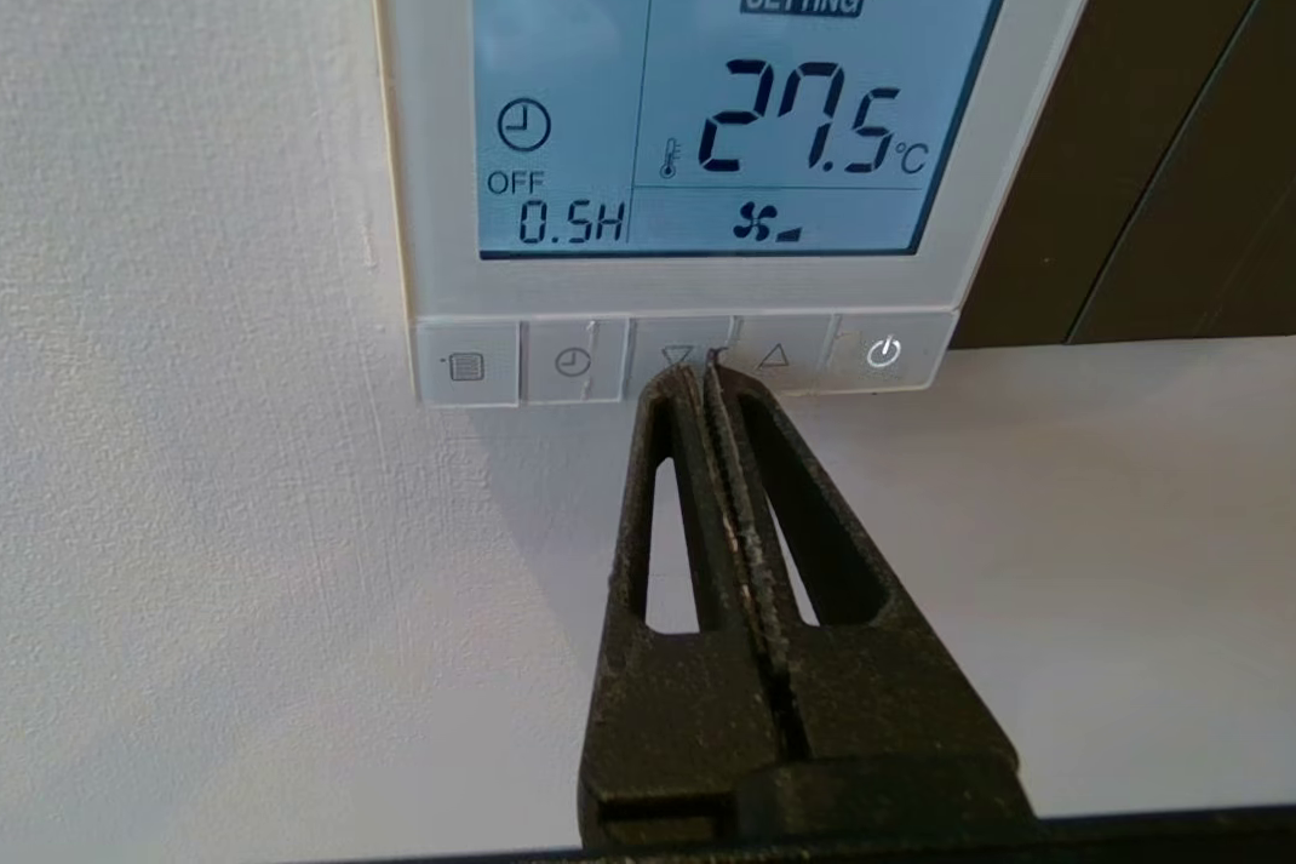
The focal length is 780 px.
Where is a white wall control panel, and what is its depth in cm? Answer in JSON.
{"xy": [430, 173], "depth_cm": 10.1}
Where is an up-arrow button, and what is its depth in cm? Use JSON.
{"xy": [775, 356], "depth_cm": 12.3}
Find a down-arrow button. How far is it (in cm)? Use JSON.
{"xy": [676, 356], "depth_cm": 12.0}
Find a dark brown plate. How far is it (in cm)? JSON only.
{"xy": [1157, 173], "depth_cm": 12.4}
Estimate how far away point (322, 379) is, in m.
0.136
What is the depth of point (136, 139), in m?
0.109
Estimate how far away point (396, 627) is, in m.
0.176
